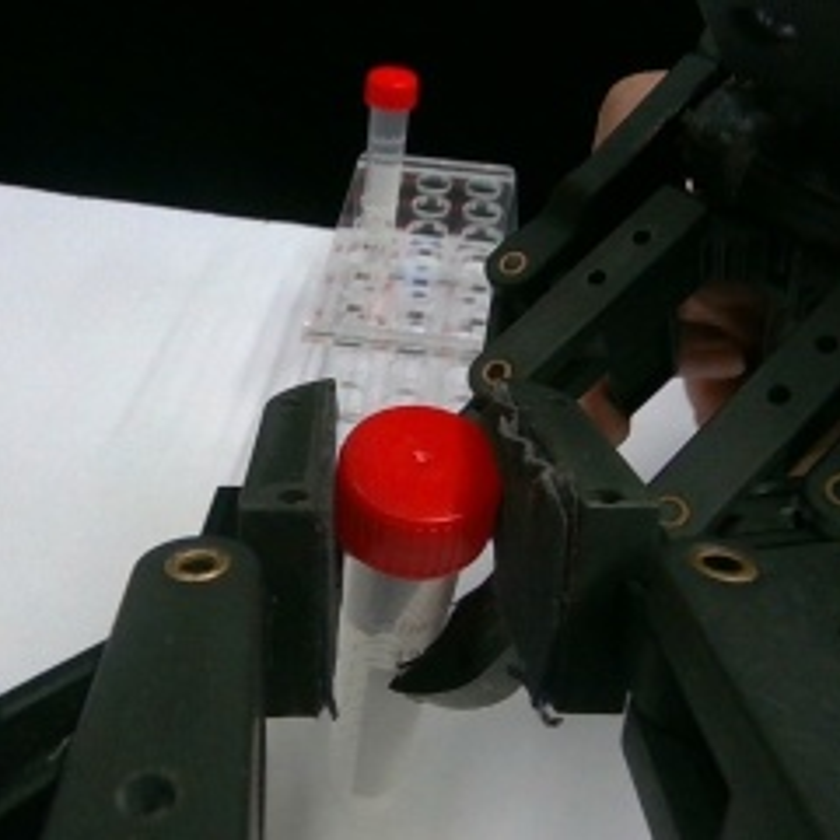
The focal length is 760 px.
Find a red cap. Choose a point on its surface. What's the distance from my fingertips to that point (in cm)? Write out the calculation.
Where the fingertips would meet: pixel (407, 471), depth ~ 11.4 cm
Red cap: pixel (418, 467), depth ~ 9.3 cm
Ahead = object depth - fingertip depth = 9.3 - 11.4 = -2.1 cm
Right of the fingertips ~ 0.0 cm
Down from the fingertips ~ -0.2 cm
Straight-line distance = sqrt(ahead**2 + right**2 + down**2) = sqrt((-2.1)**2 + 0.0**2 + (-0.2)**2) = 2.1 cm
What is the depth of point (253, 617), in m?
0.06
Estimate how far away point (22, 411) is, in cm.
34.2
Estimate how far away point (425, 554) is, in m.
0.09
